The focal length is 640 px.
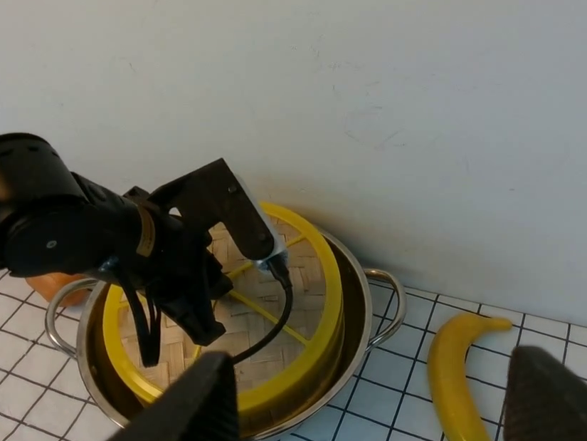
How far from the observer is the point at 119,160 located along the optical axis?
2.490 ft

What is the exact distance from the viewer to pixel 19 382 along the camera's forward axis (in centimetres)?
67.4

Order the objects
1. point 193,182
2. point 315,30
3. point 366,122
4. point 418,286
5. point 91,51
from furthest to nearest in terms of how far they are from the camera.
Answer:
point 418,286, point 91,51, point 366,122, point 315,30, point 193,182

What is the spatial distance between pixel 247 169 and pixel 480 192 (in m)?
0.25

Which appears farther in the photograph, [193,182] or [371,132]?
[371,132]

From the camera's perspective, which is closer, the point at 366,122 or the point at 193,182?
the point at 193,182

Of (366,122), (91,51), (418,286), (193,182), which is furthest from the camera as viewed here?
(418,286)

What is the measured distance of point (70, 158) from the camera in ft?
2.58

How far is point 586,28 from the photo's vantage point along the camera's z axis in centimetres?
46.2

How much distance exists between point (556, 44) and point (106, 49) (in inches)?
16.36

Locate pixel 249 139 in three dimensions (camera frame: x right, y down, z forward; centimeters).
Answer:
(-4.5, -8.2, 66.5)

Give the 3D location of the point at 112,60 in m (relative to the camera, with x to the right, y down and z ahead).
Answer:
(-0.176, -0.156, 0.654)

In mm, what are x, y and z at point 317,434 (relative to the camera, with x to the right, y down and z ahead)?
(23, 202, 610)

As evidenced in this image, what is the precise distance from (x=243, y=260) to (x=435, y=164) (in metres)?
0.20

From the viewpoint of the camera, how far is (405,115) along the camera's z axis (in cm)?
57.5

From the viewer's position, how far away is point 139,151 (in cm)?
73.5

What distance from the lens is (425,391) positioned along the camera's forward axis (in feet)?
2.08

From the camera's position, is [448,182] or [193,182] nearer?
[193,182]

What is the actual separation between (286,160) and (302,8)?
17.1 cm

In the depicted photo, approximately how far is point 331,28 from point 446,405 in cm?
35.4

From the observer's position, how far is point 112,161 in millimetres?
763

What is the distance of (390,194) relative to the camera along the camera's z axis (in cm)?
64.6

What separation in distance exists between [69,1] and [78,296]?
30.1cm
